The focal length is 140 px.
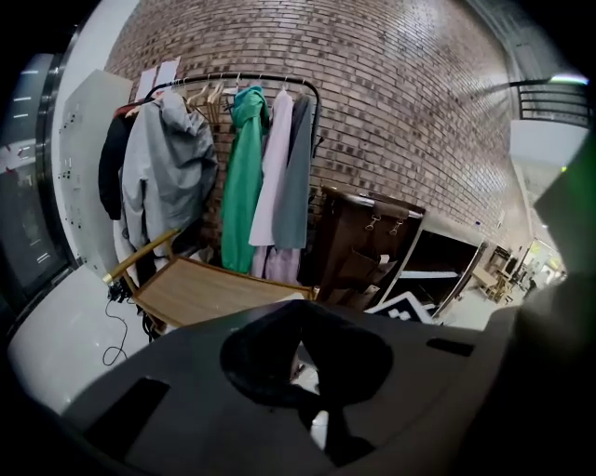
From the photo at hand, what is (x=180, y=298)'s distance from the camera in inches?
14.94

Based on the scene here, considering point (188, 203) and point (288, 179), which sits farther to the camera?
point (188, 203)

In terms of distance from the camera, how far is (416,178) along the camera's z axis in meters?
0.84

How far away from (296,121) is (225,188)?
1.080ft

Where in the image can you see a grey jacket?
(169, 177)

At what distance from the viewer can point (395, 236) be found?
0.47 metres

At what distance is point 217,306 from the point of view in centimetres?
40.8

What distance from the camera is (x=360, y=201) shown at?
0.41 m

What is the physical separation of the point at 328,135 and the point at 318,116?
24.2cm

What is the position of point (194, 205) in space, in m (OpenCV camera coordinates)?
(-0.615, -0.175, 0.692)

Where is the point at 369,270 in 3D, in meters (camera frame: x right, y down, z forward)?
(0.255, 0.127, 0.480)

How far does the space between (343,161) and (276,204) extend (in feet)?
2.00

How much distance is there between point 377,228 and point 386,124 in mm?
792

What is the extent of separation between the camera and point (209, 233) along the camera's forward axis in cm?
93.7

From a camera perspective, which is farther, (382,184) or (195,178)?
(382,184)

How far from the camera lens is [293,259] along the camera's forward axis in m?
0.61

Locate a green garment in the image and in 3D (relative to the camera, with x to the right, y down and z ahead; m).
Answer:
(244, 177), at (-0.180, -0.191, 0.417)

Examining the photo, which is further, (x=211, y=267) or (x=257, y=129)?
(x=211, y=267)

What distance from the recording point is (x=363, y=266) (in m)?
0.47

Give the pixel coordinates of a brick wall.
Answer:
(372,92)
